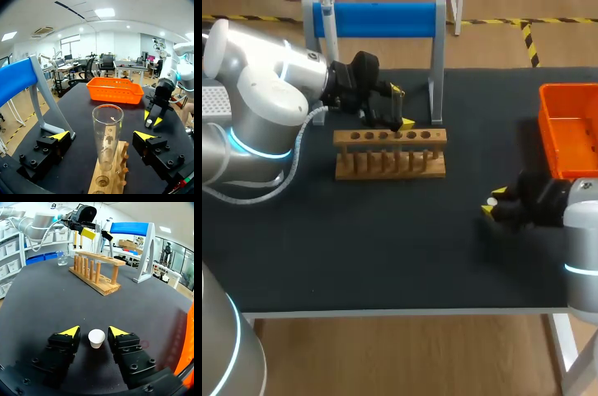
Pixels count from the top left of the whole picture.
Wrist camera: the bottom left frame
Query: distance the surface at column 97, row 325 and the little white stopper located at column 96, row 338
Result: 4.6cm.
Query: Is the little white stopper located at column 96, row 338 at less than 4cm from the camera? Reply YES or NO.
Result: NO.
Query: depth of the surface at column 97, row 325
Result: 14.4cm.
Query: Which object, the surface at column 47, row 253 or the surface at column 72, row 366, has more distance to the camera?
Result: The surface at column 47, row 253.
